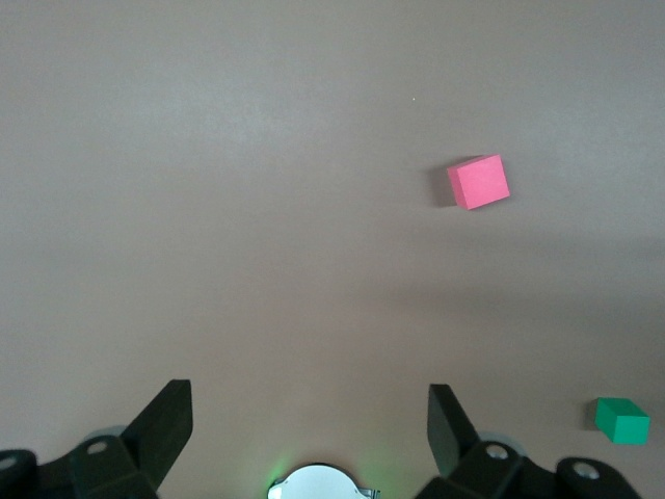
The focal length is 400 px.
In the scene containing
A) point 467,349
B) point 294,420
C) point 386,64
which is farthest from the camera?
point 294,420

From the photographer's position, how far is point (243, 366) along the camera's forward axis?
0.689 m

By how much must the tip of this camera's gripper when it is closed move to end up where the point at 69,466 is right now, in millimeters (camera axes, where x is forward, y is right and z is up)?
(-65, -56, 10)

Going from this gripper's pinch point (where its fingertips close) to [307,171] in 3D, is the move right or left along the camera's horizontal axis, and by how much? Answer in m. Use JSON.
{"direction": "left", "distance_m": 0.033}

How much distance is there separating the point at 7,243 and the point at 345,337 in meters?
0.583

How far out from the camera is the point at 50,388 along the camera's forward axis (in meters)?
0.718

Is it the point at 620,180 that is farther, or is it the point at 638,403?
the point at 638,403

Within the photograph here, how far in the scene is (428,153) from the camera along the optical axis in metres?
0.600

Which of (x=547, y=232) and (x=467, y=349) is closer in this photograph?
(x=547, y=232)

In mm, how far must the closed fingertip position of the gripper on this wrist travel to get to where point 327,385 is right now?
548

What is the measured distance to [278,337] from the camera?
674 millimetres

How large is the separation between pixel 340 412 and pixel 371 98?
1.694ft

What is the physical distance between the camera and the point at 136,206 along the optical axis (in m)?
0.640

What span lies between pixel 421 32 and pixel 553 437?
2.260ft

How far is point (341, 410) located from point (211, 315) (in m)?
0.276

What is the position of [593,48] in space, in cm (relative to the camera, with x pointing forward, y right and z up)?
(55.8, 36.1, 28.8)

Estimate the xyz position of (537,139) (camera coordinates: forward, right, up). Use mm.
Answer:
(588, 297, 168)

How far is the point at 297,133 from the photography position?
60.4 cm

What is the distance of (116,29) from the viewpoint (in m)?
0.586

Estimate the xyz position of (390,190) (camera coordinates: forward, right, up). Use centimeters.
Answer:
(61.5, 8.3, 9.6)

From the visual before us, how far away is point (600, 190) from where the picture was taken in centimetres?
59.9

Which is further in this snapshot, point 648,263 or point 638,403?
point 638,403

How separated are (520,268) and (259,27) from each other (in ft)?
1.748

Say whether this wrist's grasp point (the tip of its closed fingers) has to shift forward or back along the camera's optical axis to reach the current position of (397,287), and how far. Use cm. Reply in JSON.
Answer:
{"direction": "forward", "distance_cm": 48.2}

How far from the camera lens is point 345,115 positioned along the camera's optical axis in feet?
1.952

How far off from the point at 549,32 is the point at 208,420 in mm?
818

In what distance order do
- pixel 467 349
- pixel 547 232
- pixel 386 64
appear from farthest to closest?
pixel 467 349
pixel 547 232
pixel 386 64
